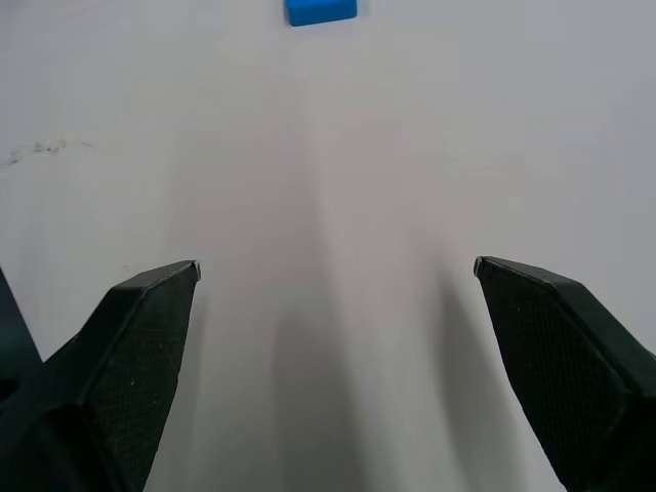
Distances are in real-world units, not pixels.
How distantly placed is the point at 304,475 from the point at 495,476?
0.152 feet

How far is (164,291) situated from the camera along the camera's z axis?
0.264ft

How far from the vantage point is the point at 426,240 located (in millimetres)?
130

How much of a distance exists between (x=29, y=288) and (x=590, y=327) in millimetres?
156

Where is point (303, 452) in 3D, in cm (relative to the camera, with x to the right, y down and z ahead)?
(-0.5, 5.3, 10.4)

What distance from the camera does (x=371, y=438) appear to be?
105 millimetres

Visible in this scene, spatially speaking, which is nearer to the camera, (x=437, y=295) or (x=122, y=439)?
(x=122, y=439)

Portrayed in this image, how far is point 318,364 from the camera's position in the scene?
115mm

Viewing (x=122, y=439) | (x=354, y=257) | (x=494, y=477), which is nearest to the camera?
(x=122, y=439)

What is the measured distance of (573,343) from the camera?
6.5cm

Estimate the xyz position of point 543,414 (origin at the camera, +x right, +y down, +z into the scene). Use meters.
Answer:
(0.040, 0.031, 0.073)

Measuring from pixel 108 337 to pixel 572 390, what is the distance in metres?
0.075

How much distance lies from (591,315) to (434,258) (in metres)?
0.062

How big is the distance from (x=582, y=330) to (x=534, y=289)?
1.4cm

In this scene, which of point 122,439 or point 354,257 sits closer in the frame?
point 122,439

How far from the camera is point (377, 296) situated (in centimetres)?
12.3

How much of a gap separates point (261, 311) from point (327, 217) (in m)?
0.039

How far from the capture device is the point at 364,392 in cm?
11.0

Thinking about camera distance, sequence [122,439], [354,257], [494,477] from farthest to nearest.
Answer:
[354,257] → [494,477] → [122,439]

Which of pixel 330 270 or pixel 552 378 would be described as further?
pixel 330 270

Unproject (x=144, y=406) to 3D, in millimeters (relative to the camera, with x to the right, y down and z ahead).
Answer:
(-31, 28, 69)

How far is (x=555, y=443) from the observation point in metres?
0.069

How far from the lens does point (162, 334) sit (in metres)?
0.078
